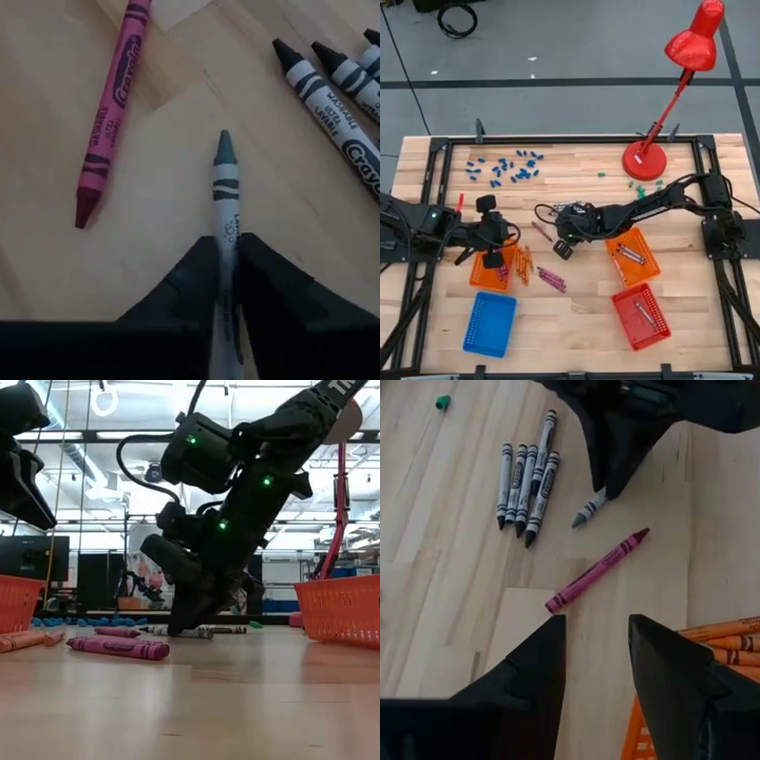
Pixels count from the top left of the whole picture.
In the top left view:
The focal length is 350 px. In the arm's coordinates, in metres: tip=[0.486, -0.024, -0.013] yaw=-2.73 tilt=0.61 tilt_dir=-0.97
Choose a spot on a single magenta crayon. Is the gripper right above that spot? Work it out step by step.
Single magenta crayon: at (111, 111)
Spot straight below the gripper: (225, 250)
Offset right in the image ≈ -0.038 m
Offset up in the image ≈ 0.047 m
Image right, in the arm's axes = (cos(yaw), sin(yaw)) = (cos(-2.73), sin(-2.73)) = (-0.916, -0.400)
Image up, in the arm's axes = (-sin(yaw), cos(yaw)) = (0.400, -0.916)
Move = offset right · image right + offset up · image up = -0.038 · (-0.916, -0.400) + 0.047 · (0.400, -0.916) = (0.054, -0.028) m
Target = tip + move = (0.486, -0.024) + (0.054, -0.028) = (0.540, -0.052) m
Length of the move = √(0.054² + (-0.028)²) = 0.061 m
Lined up (within 0.02 m)? 0.061 ≥ 0.02, so no
